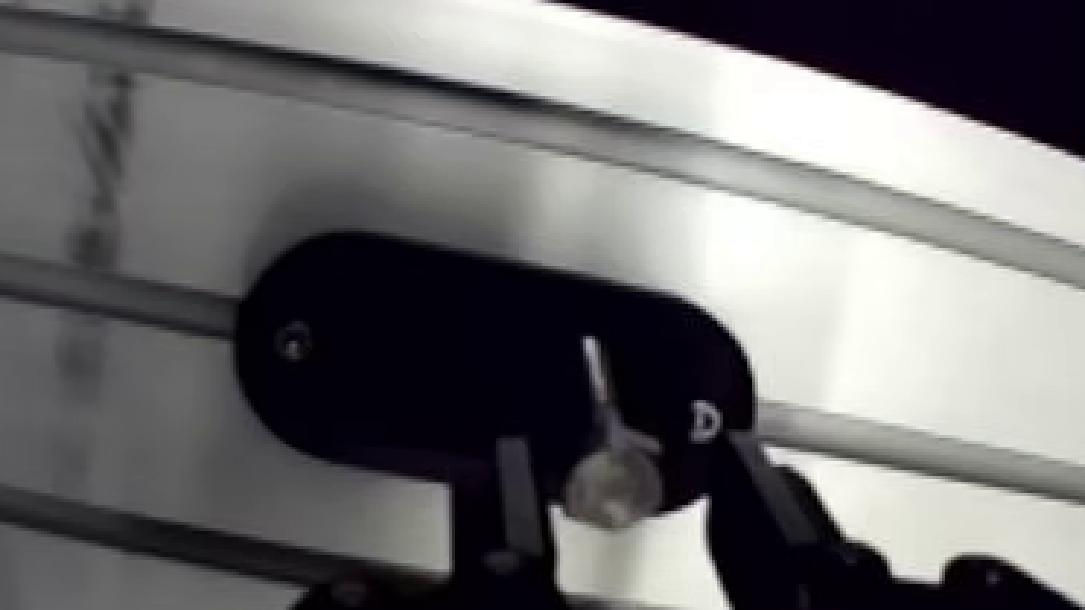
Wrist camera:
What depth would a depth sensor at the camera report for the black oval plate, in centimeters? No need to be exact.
about 21 centimetres

